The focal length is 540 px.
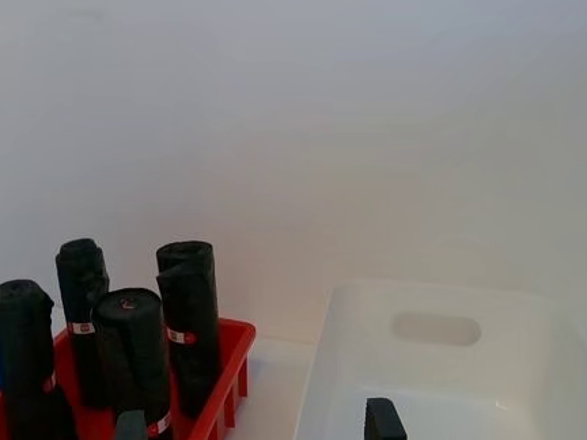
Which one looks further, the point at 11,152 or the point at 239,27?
the point at 11,152

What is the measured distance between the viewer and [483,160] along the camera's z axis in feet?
1.708

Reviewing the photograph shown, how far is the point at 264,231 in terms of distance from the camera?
1.919ft

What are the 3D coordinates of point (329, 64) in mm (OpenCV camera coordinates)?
(32, -146, 519)

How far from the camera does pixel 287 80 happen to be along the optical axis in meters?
0.531

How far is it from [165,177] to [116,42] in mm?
147

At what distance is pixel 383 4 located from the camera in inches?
19.50

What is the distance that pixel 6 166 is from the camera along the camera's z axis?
62.0cm

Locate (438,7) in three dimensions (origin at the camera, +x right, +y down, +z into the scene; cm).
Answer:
(12.4, -18.4, 48.8)

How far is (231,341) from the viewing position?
19.82 inches

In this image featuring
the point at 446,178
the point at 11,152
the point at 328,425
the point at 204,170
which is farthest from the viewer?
the point at 11,152

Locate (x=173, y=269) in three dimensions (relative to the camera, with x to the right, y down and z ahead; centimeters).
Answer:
(-9.6, 4.0, 41.9)

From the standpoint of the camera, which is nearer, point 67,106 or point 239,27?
point 239,27

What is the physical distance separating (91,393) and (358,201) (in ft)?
1.049

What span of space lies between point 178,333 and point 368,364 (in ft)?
0.634

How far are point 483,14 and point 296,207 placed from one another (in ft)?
0.794

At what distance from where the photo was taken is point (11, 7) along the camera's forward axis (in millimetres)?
560

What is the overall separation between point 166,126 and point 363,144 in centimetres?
20.7

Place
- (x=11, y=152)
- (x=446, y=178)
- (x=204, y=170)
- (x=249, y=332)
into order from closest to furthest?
(x=249, y=332), (x=446, y=178), (x=204, y=170), (x=11, y=152)

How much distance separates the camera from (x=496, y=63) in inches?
19.42

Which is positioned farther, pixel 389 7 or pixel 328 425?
pixel 389 7

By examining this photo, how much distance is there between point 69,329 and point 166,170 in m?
0.208

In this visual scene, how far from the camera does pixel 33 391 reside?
0.361 metres
